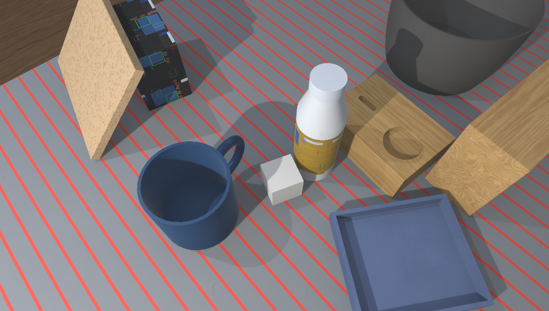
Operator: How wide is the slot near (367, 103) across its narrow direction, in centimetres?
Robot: 0.7 cm.
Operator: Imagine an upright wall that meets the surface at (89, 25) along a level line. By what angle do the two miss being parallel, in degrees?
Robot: 42 deg.
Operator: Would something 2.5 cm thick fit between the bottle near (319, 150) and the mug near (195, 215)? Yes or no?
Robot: Yes.
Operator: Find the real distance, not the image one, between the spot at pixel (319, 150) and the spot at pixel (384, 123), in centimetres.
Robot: 9.0 cm.
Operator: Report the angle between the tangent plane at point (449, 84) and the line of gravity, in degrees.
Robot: 12 deg.
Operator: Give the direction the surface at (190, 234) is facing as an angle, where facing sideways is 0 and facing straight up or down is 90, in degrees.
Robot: 0 deg.
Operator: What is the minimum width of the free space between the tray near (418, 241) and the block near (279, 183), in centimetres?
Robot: 3.8 cm.
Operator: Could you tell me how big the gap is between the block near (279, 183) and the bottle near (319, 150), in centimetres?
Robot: 0.5 cm.
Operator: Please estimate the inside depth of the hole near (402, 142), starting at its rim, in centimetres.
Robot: 0.7 cm.
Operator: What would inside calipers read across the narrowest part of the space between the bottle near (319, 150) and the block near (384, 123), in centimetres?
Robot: 1.4 cm.
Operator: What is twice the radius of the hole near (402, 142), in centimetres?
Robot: 4.0 cm.
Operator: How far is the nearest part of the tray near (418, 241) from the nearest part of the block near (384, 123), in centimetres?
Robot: 0.9 cm.
